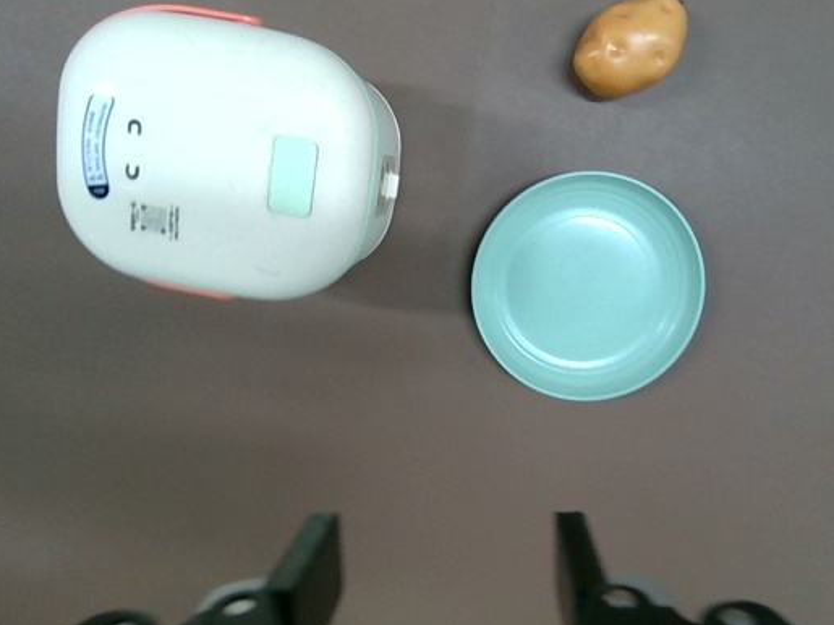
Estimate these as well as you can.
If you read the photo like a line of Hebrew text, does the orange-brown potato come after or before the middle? before
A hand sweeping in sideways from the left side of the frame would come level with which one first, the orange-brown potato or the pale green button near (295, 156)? the pale green button
